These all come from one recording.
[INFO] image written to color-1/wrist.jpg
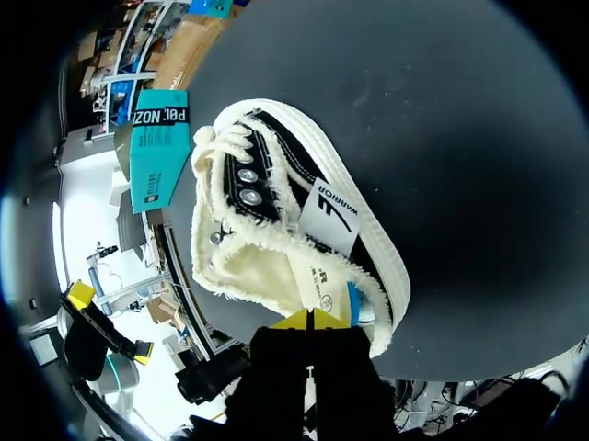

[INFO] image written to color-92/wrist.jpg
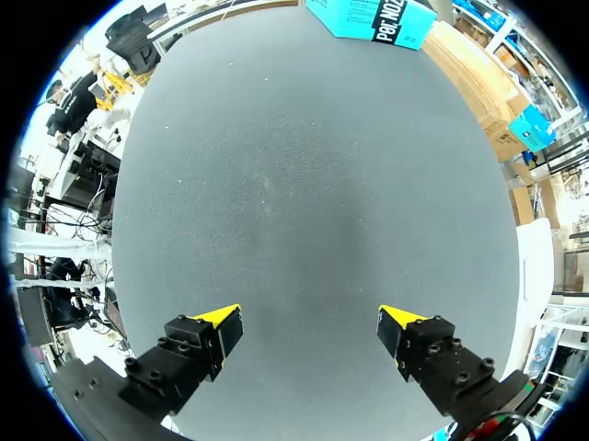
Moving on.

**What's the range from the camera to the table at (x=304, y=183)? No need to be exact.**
20 cm

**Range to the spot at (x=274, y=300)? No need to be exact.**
19 cm

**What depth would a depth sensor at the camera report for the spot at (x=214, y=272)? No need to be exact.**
19 cm

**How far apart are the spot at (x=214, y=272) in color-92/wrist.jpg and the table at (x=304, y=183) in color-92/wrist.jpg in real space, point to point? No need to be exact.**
14 cm

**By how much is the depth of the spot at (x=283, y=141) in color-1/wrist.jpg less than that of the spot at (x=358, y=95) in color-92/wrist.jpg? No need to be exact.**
9 cm

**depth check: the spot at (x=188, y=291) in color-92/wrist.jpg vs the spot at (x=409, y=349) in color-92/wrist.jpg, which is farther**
the spot at (x=188, y=291) in color-92/wrist.jpg

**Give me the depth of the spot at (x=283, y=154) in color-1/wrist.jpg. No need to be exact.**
12 cm

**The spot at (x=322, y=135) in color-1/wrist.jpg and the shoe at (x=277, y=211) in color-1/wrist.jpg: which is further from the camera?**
the spot at (x=322, y=135) in color-1/wrist.jpg

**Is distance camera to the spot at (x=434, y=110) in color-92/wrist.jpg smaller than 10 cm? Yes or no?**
no

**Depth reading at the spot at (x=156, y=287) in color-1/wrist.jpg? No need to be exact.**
109 cm

